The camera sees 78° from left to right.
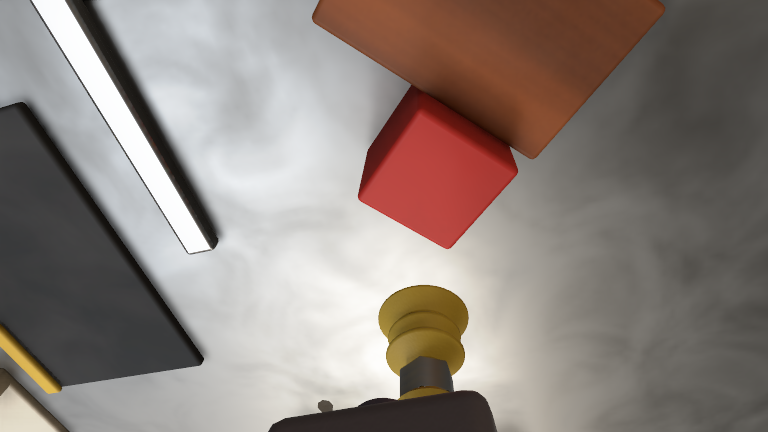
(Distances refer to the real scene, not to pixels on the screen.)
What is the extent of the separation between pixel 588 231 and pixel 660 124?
53 mm

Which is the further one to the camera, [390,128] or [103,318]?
[103,318]

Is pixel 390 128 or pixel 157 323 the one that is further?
pixel 157 323

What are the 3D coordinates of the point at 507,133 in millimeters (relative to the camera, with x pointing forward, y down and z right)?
(164, -28, 43)

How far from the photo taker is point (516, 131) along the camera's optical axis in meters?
0.163

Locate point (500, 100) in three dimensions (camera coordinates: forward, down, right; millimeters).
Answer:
(158, -38, 39)

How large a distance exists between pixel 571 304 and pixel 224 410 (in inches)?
8.69

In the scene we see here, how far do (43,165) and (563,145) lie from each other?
22.0 centimetres

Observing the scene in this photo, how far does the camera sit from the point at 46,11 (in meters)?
0.168

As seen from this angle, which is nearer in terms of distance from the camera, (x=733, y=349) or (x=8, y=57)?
(x=8, y=57)

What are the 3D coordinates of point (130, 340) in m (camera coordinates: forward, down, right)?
(0.263, 0.069, -0.140)

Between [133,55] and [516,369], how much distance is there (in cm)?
23.9

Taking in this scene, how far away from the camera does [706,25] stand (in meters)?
0.164

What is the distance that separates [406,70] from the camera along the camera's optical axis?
15.4cm

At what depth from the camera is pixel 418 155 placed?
6.07 inches

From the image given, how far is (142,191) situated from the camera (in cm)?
21.6

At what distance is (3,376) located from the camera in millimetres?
291

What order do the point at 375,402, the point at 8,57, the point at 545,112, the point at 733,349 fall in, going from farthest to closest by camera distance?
the point at 733,349
the point at 8,57
the point at 545,112
the point at 375,402

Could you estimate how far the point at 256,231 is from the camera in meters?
0.225

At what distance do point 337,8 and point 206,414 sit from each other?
269 millimetres

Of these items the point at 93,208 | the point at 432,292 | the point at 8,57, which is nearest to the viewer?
the point at 432,292

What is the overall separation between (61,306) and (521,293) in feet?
0.786

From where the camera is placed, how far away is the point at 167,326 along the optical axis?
10.05 inches
